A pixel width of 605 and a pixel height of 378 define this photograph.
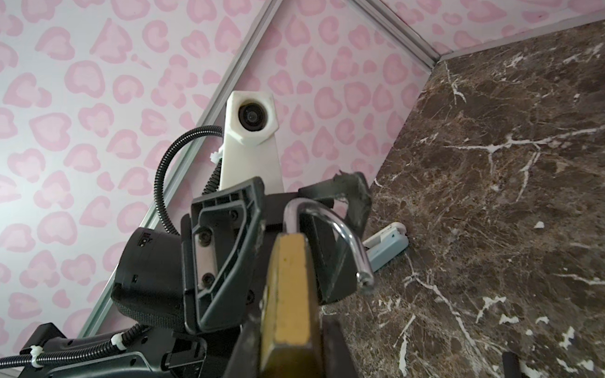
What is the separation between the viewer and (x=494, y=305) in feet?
1.301

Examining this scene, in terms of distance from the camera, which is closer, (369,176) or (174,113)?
(174,113)

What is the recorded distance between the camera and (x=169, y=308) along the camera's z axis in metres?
0.244

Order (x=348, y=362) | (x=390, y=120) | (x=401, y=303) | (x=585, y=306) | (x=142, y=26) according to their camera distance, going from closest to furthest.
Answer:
(x=348, y=362) → (x=585, y=306) → (x=401, y=303) → (x=142, y=26) → (x=390, y=120)

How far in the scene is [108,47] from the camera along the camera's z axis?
0.587 meters

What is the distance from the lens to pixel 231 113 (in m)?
0.216

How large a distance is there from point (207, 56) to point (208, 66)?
0.063 ft

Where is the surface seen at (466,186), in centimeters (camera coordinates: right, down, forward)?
(25.6, -0.6, 50.5)

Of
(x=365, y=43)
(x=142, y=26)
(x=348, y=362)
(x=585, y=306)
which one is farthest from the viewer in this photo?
(x=365, y=43)

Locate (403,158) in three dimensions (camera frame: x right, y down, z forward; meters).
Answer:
(0.213, -0.064, 0.677)

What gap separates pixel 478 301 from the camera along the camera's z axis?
0.415 meters

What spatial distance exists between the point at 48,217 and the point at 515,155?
0.832 metres

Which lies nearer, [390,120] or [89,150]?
[89,150]

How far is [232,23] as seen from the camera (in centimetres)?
64.5

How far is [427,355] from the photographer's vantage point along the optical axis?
17.43 inches

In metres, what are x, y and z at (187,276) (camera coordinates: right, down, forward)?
(-0.069, 0.048, 0.187)

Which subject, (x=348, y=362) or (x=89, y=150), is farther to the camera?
(x=89, y=150)

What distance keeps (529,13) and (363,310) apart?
55.8 cm

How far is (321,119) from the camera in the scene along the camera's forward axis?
745 millimetres

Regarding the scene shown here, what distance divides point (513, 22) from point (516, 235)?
0.387m

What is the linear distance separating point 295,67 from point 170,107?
0.947 feet

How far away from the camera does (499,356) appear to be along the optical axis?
0.370 metres

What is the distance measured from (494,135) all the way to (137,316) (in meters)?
0.532
